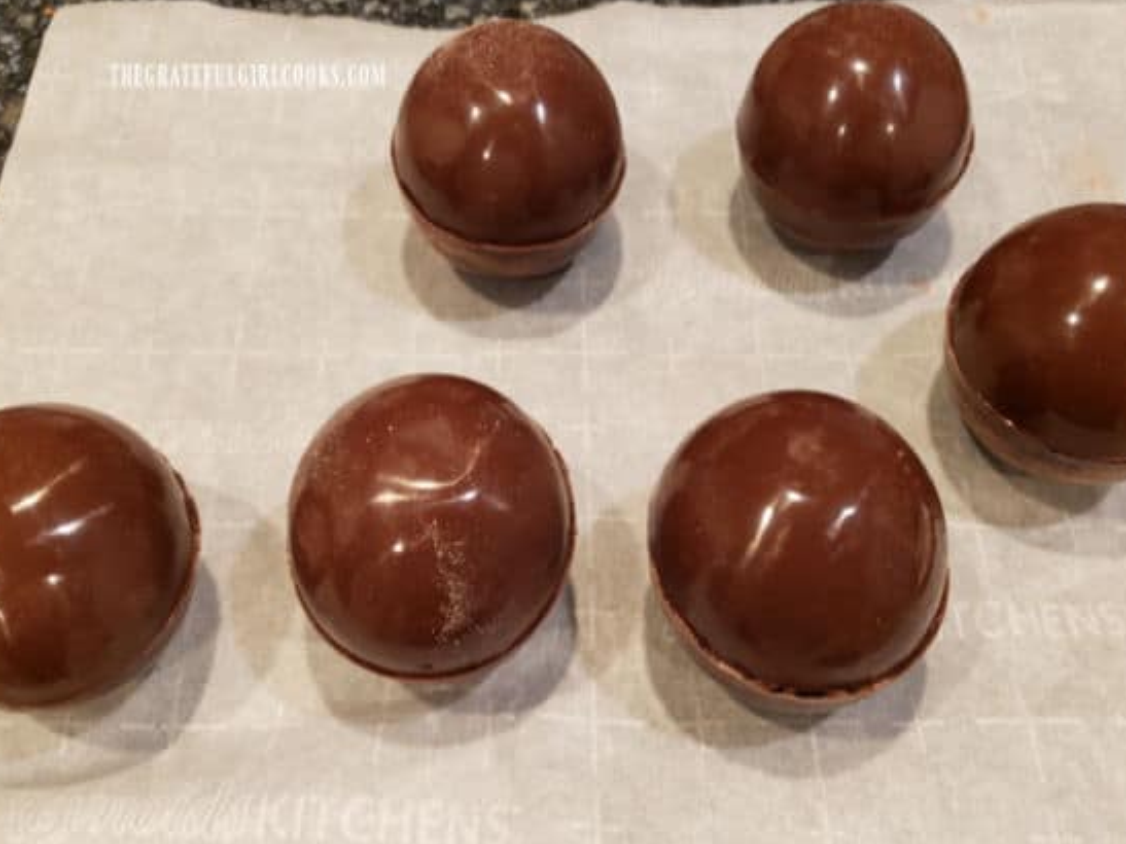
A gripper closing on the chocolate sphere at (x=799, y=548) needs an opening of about 0.063 m.
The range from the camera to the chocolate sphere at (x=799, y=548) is 0.334 m.
